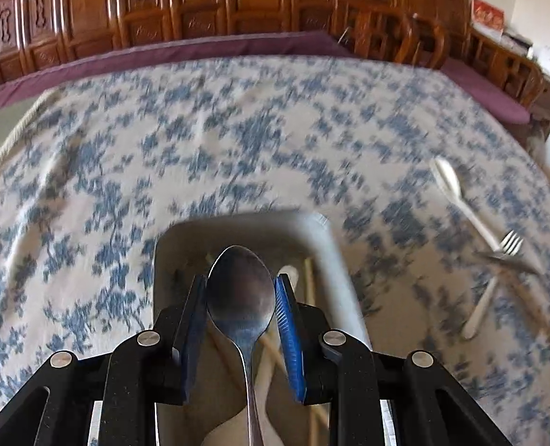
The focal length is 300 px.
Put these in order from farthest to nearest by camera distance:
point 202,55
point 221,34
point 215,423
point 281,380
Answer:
point 221,34
point 202,55
point 281,380
point 215,423

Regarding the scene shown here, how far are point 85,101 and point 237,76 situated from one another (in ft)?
0.93

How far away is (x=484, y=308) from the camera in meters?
0.22

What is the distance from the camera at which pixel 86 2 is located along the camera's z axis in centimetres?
75.5

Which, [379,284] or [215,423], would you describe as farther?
[379,284]

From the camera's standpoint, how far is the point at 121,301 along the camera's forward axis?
21.1cm

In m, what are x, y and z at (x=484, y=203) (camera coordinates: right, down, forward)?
(0.282, -0.022, 0.321)

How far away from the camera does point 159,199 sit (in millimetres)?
283

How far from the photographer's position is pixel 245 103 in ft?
1.36

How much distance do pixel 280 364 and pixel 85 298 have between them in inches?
6.62

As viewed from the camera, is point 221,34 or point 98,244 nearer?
point 98,244

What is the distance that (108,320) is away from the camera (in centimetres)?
19.9

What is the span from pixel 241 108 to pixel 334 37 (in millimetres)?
931

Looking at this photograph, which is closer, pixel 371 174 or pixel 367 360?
pixel 367 360

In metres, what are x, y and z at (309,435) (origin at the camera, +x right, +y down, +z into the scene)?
(0.028, 0.146, 0.163)

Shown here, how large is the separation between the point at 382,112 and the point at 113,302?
0.45m

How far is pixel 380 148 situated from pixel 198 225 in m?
0.27

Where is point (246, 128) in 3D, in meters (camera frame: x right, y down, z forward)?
(-0.036, -0.123, 0.370)

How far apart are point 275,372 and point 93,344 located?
0.14 metres

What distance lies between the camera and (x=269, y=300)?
12.6 centimetres

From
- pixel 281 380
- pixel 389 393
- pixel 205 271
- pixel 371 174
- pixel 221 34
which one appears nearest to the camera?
pixel 389 393

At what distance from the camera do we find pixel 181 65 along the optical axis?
50.9cm

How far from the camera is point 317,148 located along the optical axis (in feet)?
1.16
